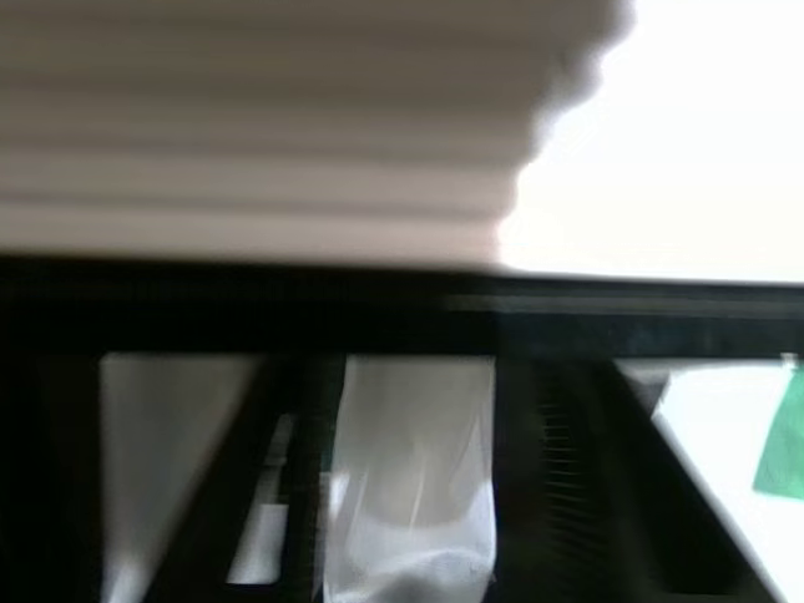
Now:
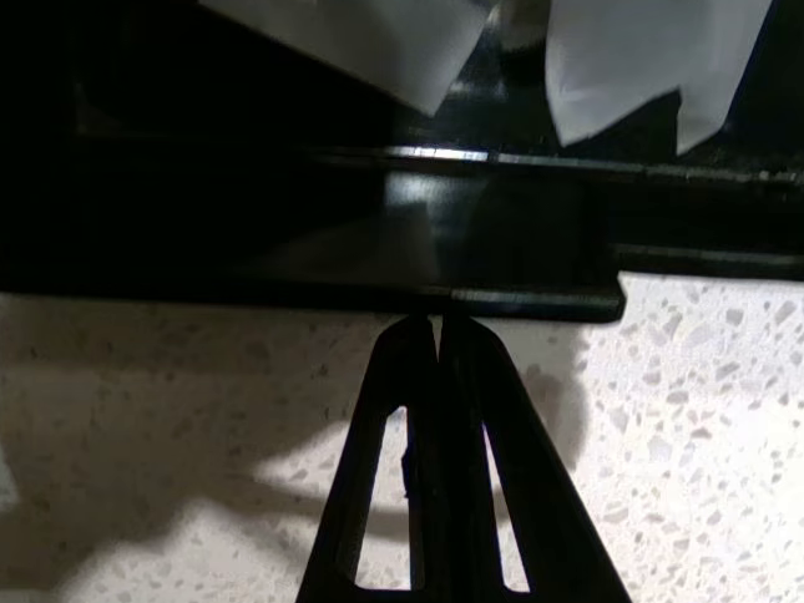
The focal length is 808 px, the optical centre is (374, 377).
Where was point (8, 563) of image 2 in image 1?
out of view
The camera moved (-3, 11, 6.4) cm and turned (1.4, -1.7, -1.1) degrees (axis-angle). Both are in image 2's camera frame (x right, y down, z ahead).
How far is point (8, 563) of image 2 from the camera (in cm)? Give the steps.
Match in image 1: out of view, so can't triangulate
Depth by eye ≈ 18.6 cm
